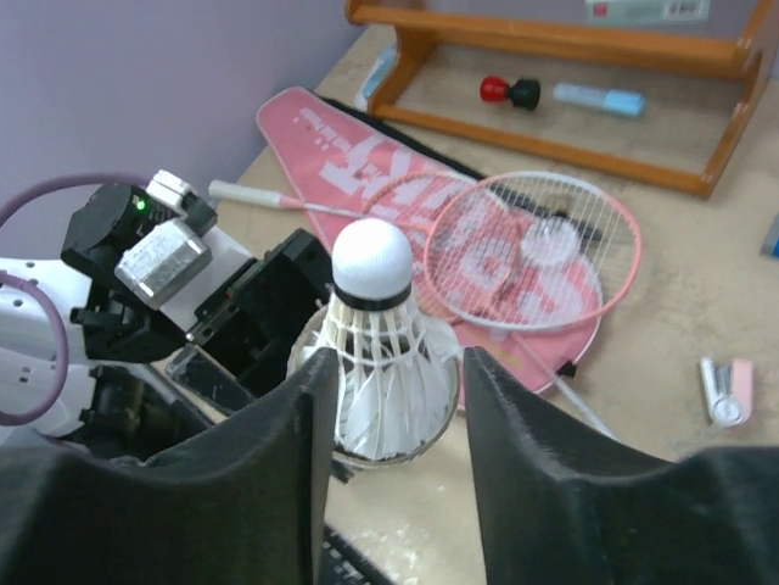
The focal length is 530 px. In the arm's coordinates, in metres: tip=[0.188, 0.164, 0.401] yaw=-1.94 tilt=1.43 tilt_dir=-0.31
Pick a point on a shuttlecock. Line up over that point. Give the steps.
Shuttlecock: at (398, 347)
Where the gripper would land: (567, 528)
Error right in the image ≈ -0.012 m
Error up in the image ≈ 0.018 m
Image right, in the arm's axes = (cos(yaw), sin(yaw)) = (cos(-1.94), sin(-1.94)) = (-0.361, -0.933)
Image up, in the arm's axes = (-sin(yaw), cos(yaw)) = (0.933, -0.361)
Move = error right · image right + error up · image up = -0.012 · (-0.361, -0.933) + 0.018 · (0.933, -0.361) = (0.021, 0.005) m
New position = tip + move = (0.188, 0.164) + (0.021, 0.005) = (0.209, 0.169) m
Length of the move = √(0.021² + 0.005²) = 0.022 m
Lined up already (within 0.02 m)? 0.022 ≥ 0.02, so no
